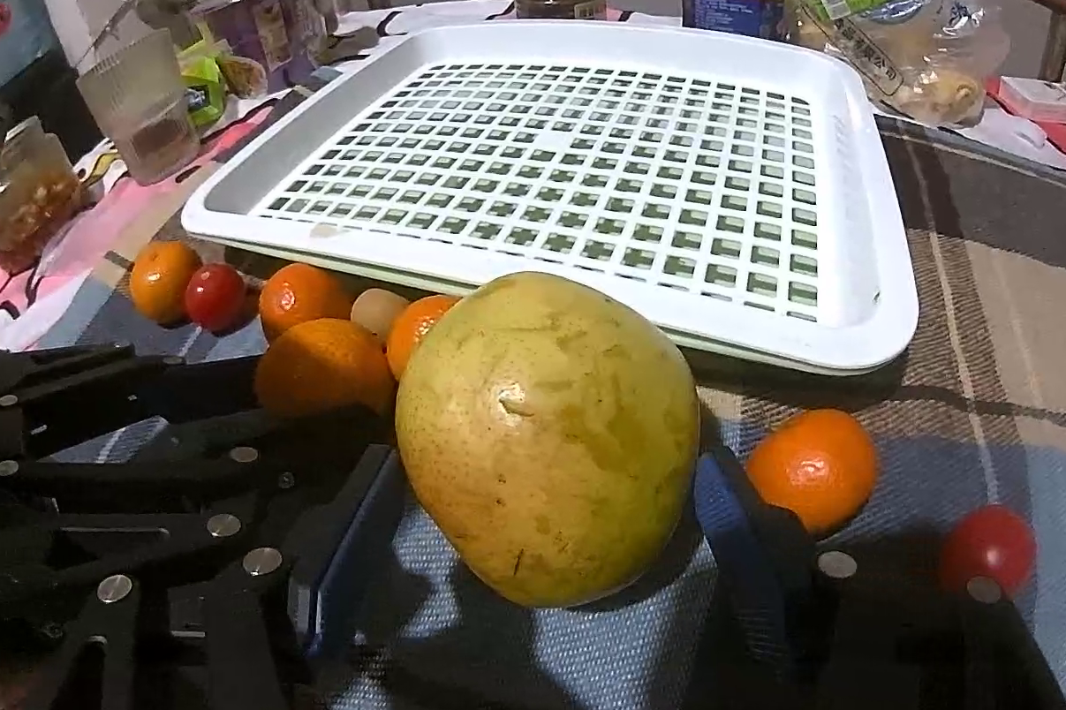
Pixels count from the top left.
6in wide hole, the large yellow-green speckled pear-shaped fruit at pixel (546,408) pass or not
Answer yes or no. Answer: Yes
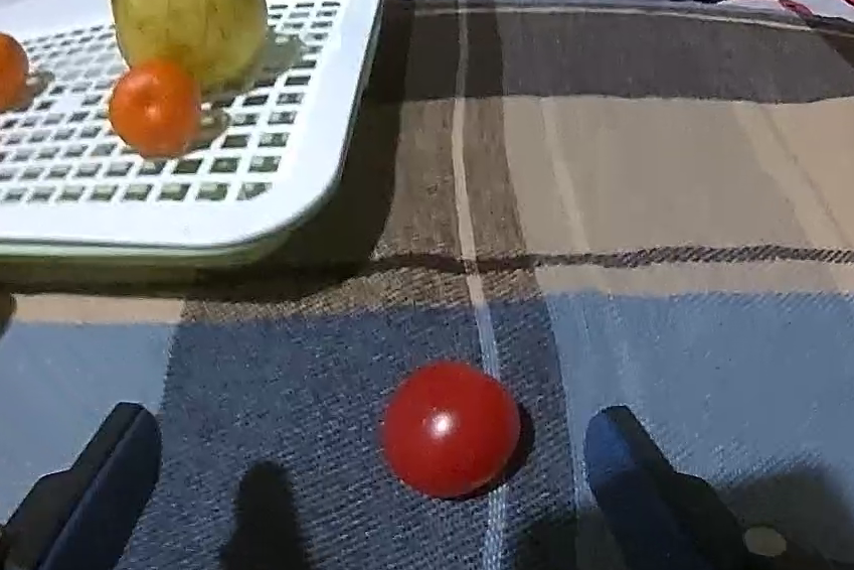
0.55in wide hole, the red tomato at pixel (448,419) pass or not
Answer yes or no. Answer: No
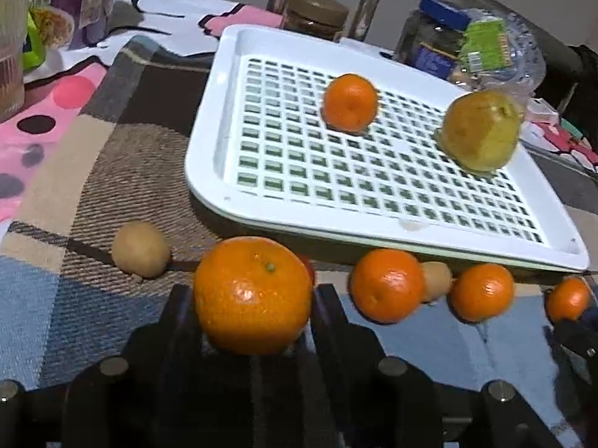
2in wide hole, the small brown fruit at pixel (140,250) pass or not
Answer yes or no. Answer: Yes
